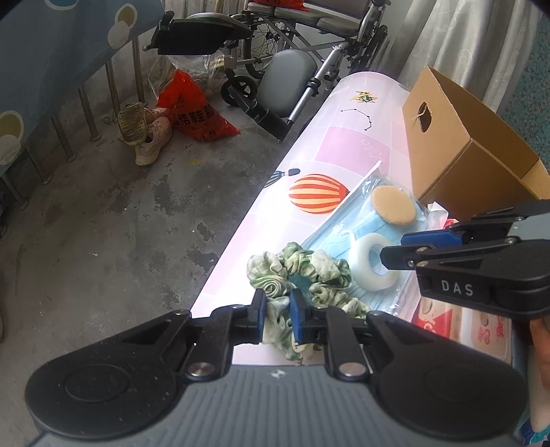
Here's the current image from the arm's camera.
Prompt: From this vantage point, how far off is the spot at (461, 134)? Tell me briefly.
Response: The z-distance from the camera to the spot at (461, 134) is 21 cm.

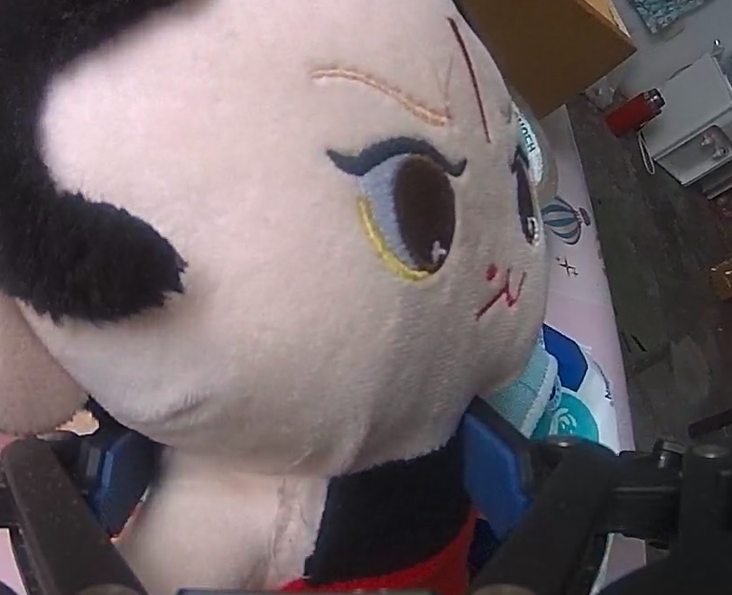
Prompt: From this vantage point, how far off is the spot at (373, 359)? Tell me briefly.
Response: The z-distance from the camera to the spot at (373, 359) is 10 cm.

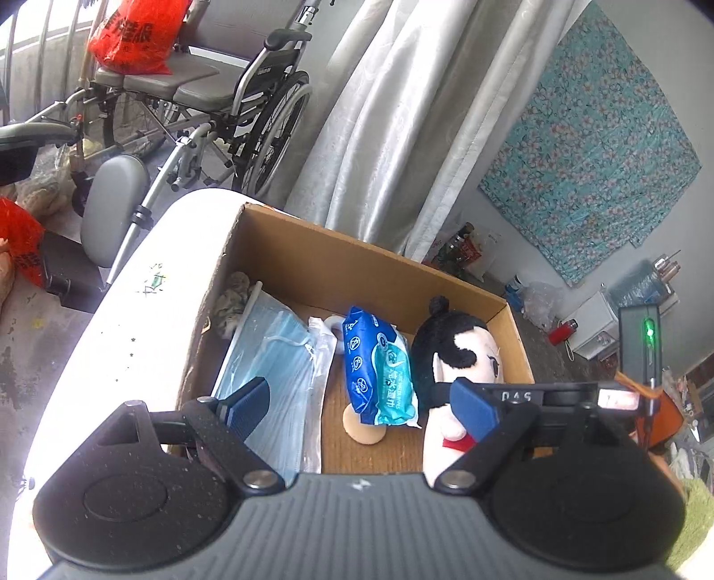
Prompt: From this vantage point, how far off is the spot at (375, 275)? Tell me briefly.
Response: The z-distance from the camera to the spot at (375, 275) is 40 cm.

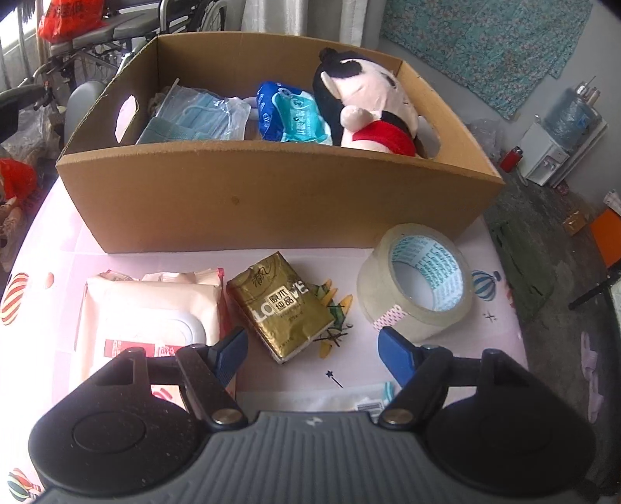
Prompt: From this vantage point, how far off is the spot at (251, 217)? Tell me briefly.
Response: The z-distance from the camera to the spot at (251, 217) is 23 cm.

